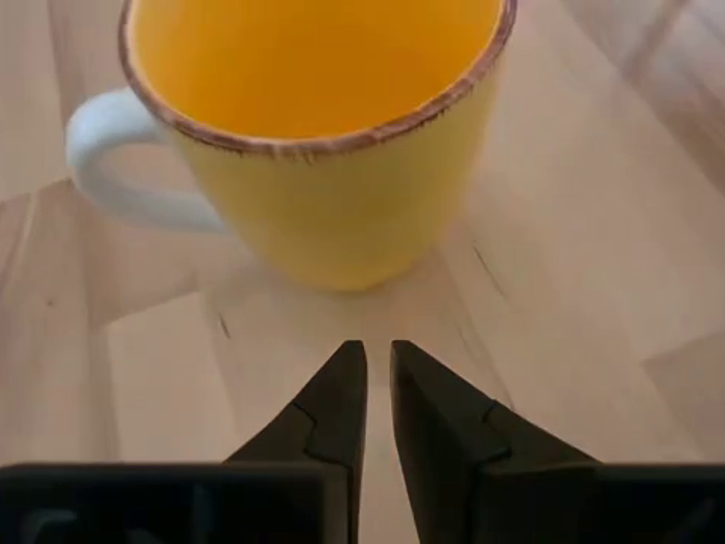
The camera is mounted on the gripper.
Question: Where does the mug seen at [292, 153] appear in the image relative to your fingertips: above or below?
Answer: above

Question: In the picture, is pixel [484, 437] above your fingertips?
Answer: no

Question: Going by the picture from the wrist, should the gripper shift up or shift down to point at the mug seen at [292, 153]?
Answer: up

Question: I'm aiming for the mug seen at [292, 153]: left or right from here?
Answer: left

